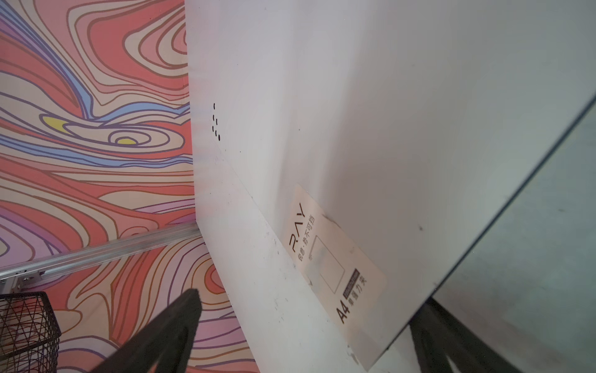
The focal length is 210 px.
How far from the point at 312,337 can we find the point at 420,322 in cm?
15.4

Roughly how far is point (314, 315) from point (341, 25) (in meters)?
0.212

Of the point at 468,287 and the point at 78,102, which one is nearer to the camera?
the point at 468,287

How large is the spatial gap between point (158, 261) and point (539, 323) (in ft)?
2.266

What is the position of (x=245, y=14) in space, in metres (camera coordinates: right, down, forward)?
(-0.051, -0.150, 0.198)

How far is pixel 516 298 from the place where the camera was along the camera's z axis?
8.4 centimetres

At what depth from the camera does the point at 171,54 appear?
1.433 feet

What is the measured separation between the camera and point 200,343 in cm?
41.8

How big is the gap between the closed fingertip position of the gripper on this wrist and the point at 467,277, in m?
0.079

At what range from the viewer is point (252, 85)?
0.678 feet

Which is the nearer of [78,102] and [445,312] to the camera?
[445,312]

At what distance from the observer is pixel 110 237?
56.3 cm

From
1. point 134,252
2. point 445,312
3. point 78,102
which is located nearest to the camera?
point 445,312

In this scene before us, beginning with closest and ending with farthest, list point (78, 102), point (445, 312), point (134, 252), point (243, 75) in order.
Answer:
point (445, 312) < point (243, 75) < point (78, 102) < point (134, 252)

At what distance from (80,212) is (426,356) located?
716 millimetres

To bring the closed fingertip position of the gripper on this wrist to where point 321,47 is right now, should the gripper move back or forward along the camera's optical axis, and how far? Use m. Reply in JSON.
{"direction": "forward", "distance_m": 0.024}

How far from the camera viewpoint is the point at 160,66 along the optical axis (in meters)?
0.437

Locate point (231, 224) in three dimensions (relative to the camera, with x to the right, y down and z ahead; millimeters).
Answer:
(-116, 66, 356)

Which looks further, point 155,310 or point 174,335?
point 155,310

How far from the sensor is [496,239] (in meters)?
0.085

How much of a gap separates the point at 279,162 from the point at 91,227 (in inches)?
24.83

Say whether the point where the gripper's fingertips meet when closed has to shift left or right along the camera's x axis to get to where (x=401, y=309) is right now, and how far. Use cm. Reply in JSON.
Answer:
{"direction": "right", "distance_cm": 5.8}

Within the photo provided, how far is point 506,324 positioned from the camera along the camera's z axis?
88mm

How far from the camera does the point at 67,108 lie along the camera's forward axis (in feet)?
1.346

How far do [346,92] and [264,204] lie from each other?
0.152 meters

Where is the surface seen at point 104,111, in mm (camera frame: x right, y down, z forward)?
(-408, -140, 436)

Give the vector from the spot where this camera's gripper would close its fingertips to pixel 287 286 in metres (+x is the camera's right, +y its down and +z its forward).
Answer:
(-0.012, 0.055, 0.136)
